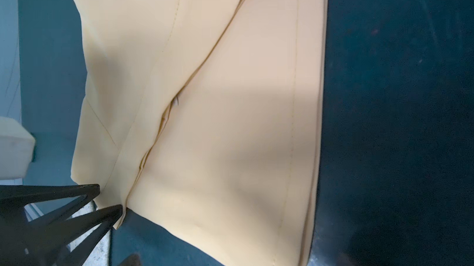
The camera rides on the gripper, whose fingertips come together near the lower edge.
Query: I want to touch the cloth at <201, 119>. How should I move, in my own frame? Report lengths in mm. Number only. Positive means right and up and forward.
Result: (-24, 42, 81)
